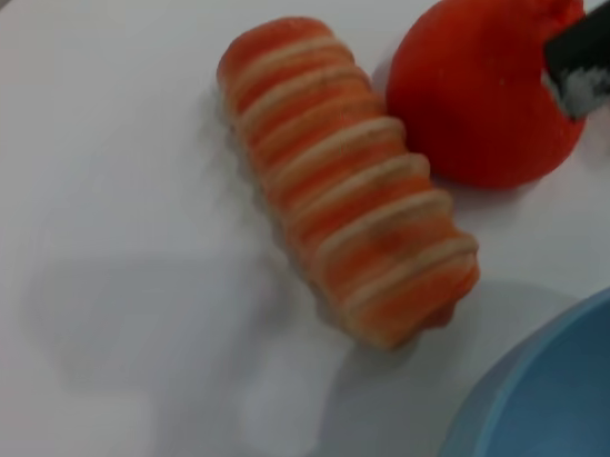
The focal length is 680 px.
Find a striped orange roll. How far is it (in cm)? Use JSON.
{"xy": [347, 227], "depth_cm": 24.3}
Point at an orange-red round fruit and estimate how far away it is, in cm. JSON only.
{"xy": [485, 82], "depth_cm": 25.1}
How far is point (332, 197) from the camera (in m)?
0.248
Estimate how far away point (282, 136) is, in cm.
26.1
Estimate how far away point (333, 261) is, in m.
0.244
